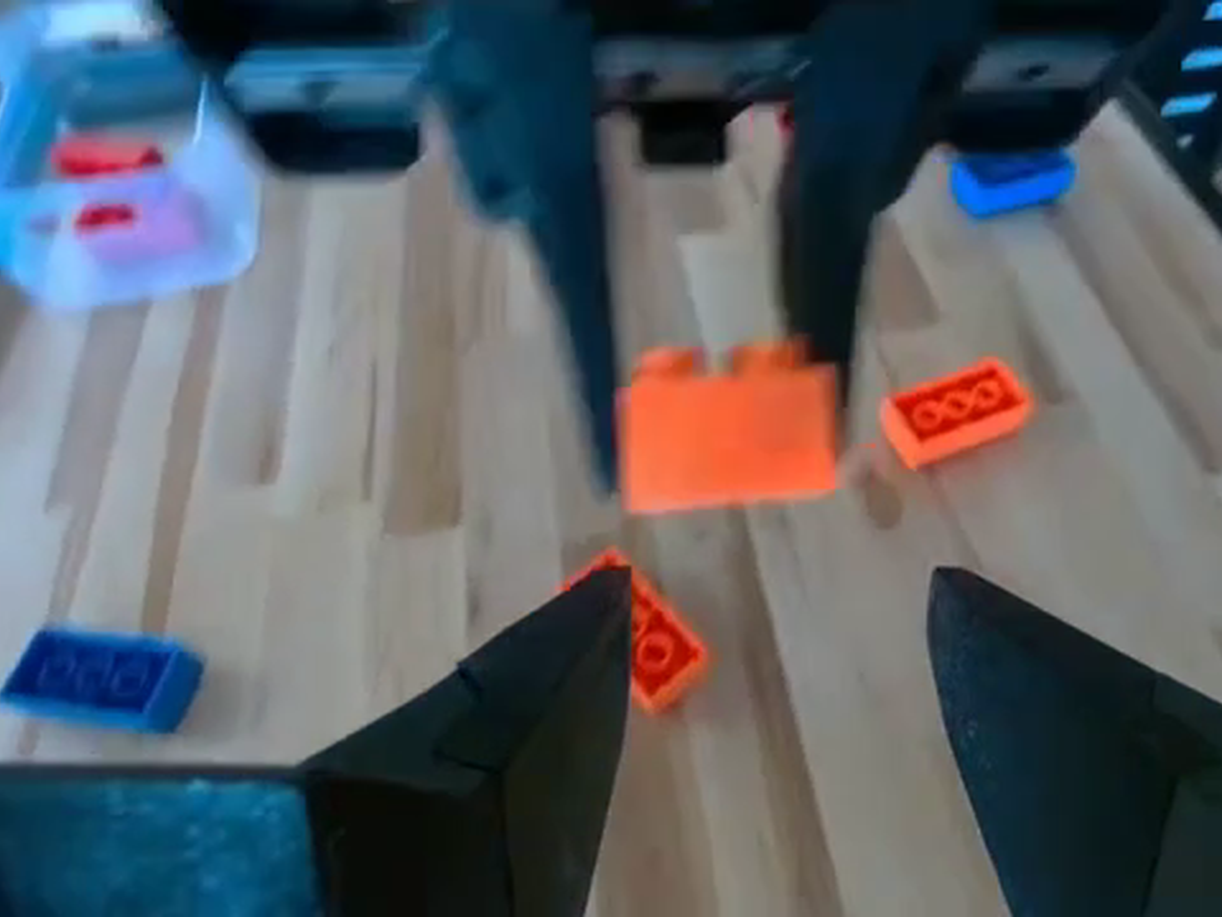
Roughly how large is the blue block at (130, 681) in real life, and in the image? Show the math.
Actual span ≈ 6.9 cm
Endpoints: (16, 669), (193, 689)
Span in the image = √((193 − 16)² + (689 − 669)²) = 178 px
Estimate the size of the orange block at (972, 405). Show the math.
Actual span ≈ 7.1 cm
Endpoints: (889, 438), (1022, 386)
Span in the image = √((1022 − 889)² + (438 − 386)²) = 143 px
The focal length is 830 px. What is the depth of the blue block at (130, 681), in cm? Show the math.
Distance = focal length × actual span ÷ span in the image = 830 × 6.9 ÷ 178 = 32.2 cm
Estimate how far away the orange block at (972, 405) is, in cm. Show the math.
Distance = focal length × actual span ÷ span in the image = 830 × 7.1 ÷ 143 = 41.2 cm
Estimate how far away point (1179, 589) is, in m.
0.363
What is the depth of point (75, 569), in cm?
38.1
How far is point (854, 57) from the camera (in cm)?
14.1
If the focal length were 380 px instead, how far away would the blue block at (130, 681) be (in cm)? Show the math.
Distance = focal length × actual span ÷ span in the image = 380 × 6.9 ÷ 178 = 14.7 cm
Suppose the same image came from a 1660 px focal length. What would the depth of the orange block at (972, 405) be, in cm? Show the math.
Distance = focal length × actual span ÷ span in the image = 1660 × 7.1 ÷ 143 = 82.4 cm
